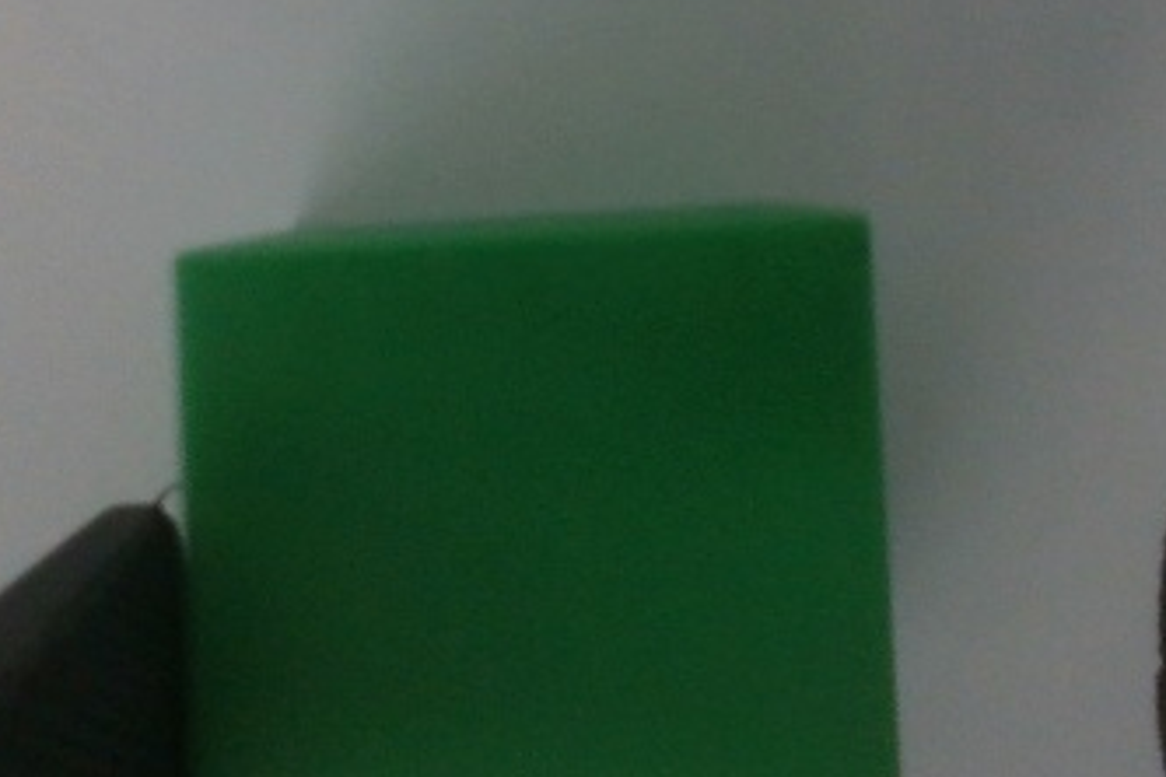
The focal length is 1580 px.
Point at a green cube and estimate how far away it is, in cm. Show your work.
Position in the image: (533, 435)
Edges: (190, 539), (879, 517)
Size in the image = √((879 - 190)² + (539 - 517)²) = 689 px
Real size ≈ 5.0 cm
Distance from the camera = focal length × real size / size in the image = 1580 × 5.0 / 689 = 11.5 cm
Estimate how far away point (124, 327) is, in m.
0.173
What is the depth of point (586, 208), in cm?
17.6
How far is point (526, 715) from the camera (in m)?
0.114
